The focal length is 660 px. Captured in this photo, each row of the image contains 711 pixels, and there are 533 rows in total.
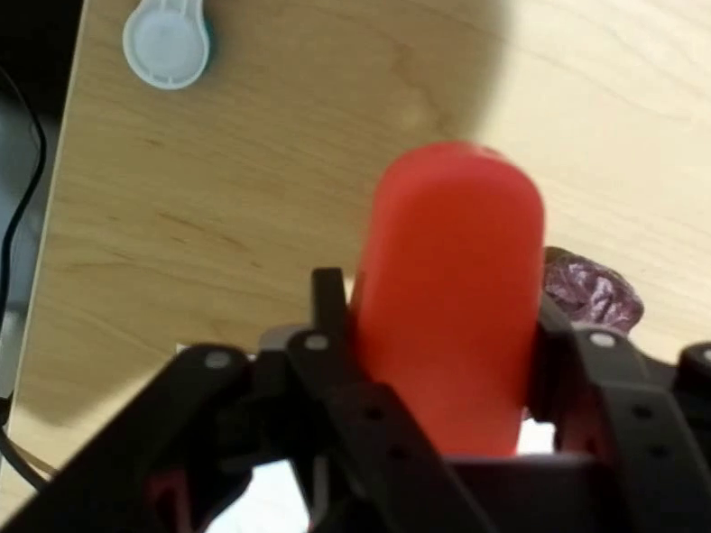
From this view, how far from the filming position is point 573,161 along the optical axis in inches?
10.04

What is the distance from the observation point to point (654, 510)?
0.263 ft

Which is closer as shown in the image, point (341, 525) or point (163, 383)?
point (341, 525)

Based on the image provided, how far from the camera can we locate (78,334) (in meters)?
0.30

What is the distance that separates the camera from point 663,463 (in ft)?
0.30

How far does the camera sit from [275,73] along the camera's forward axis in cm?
24.0

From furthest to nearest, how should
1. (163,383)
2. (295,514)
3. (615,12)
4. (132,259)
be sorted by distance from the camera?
(295,514), (132,259), (615,12), (163,383)

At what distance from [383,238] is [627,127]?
0.15 metres

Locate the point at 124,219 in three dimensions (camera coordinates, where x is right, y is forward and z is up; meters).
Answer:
(-0.097, 0.272, 0.020)

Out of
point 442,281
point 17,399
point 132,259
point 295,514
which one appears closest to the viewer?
point 442,281

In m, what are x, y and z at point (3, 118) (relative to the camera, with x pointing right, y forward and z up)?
(-0.469, 0.843, 0.197)

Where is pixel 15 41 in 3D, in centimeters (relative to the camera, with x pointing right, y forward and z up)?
(-42.2, 78.4, 27.9)

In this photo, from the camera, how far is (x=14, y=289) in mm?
974

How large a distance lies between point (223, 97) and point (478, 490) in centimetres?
19.1

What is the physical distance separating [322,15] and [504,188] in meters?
0.13

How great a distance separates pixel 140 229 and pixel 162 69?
75 mm

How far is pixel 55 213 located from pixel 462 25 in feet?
0.59

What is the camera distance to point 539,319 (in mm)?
146

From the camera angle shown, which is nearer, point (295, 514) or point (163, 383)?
point (163, 383)

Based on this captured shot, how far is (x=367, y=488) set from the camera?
0.08 m

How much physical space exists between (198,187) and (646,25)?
17.2 cm

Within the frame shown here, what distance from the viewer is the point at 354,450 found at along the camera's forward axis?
9.0cm

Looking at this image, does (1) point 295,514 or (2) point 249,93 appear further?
(1) point 295,514
